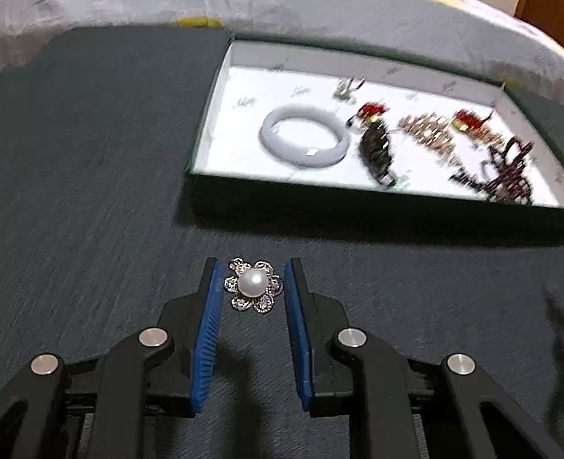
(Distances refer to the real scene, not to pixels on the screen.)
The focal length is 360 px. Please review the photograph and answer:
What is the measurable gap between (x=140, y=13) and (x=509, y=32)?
64.5cm

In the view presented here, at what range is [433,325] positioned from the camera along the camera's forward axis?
0.183 meters

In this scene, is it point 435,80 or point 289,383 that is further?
point 435,80

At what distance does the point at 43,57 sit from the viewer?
332 mm

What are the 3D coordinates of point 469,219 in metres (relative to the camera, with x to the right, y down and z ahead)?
(0.124, -0.003, 0.214)

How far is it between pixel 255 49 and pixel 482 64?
43.8 cm

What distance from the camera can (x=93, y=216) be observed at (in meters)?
0.198

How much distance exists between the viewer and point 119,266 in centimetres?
18.0

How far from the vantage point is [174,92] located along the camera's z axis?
0.299m

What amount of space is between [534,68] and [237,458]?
2.413 feet

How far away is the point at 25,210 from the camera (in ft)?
0.625

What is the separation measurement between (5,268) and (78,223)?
0.056 metres

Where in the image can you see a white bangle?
(306, 135)

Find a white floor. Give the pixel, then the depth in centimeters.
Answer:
[417,176], 26.0 centimeters

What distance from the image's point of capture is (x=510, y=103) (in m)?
0.337

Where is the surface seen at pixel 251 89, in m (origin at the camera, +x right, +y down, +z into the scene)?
(-0.027, -0.128, 0.311)

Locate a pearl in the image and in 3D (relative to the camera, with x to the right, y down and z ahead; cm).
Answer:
(253, 284), at (-0.9, 1.9, 12.2)

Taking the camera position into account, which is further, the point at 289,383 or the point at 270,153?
the point at 270,153

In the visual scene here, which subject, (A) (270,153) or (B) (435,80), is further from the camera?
(B) (435,80)

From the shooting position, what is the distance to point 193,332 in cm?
8.1
